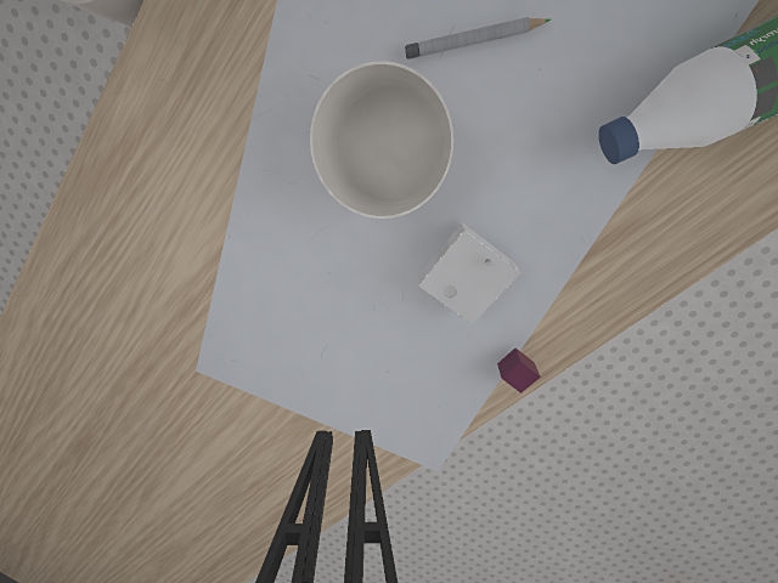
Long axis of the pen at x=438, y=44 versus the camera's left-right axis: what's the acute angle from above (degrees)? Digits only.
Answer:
9
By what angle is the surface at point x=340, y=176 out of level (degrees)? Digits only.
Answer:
84
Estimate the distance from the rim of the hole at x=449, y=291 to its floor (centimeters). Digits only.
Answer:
0.3
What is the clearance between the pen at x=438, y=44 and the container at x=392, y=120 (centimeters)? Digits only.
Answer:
1.9
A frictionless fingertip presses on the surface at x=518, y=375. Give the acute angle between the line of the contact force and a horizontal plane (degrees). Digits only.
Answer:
90
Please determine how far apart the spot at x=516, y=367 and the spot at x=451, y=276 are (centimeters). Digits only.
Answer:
11.6
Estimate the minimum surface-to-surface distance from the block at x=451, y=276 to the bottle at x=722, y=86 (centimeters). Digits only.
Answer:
10.4
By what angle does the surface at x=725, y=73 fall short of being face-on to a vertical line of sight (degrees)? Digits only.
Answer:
30
